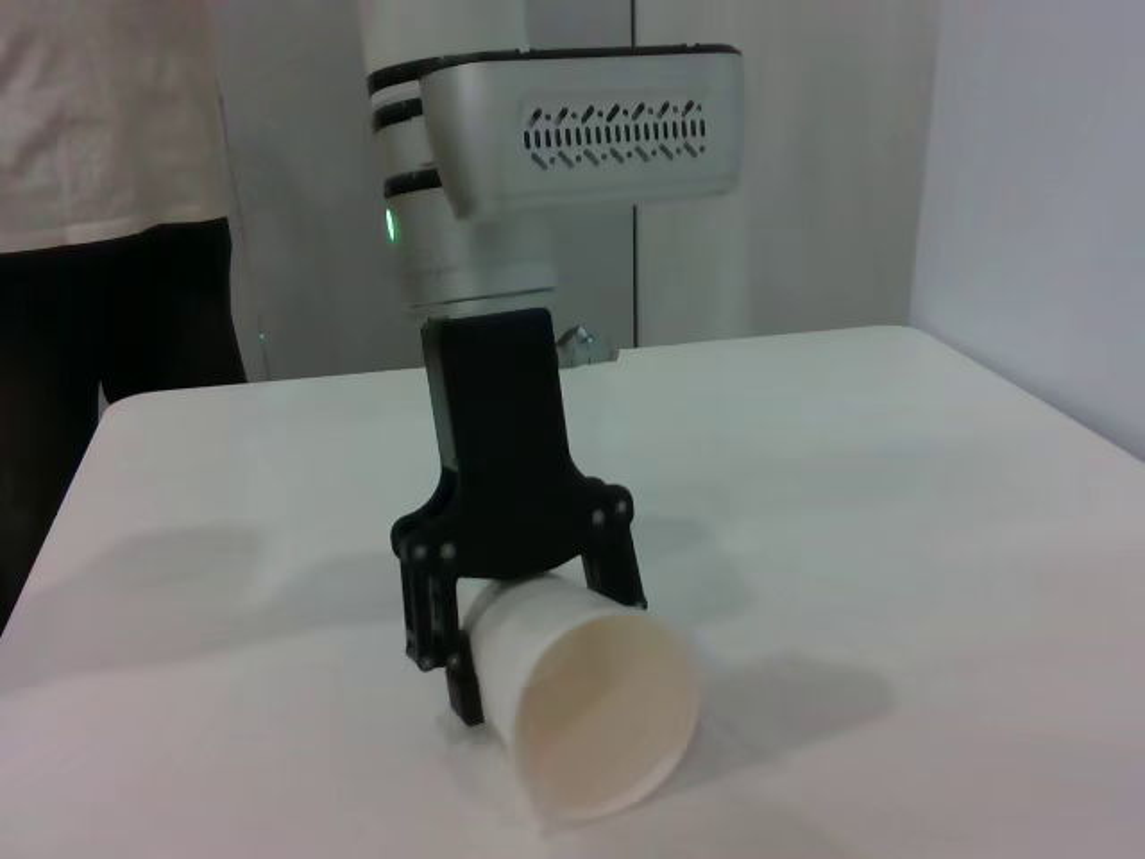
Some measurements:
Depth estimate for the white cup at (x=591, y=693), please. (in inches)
Around 14.9 inches.

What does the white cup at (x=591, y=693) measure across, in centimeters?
Around 7.4 centimeters.

